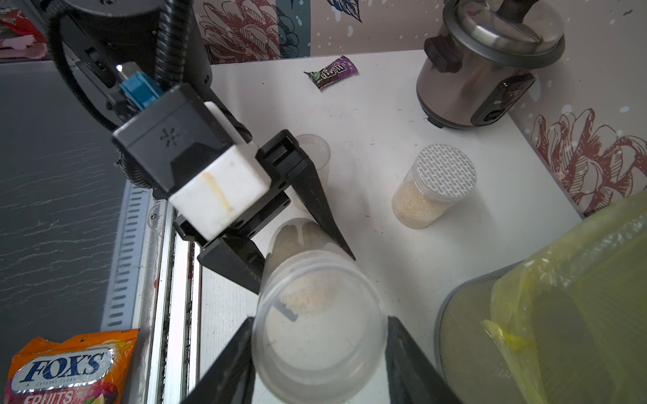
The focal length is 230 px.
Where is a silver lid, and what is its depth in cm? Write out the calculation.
Position in the image: (533, 37)
Edge pixels: (461, 27), (563, 27)
Size in pixels = 563 − 461 = 102 px
Physical size ≈ 15.7 cm
Depth = focal length × physical size ÷ size in pixels = 230 × 15.7 ÷ 102 = 35.4 cm
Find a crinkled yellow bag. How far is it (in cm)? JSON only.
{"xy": [567, 324], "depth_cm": 15.7}
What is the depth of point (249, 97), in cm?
52.2
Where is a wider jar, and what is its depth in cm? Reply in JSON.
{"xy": [439, 181], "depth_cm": 31.1}
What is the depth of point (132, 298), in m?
0.334
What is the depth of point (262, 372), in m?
0.081
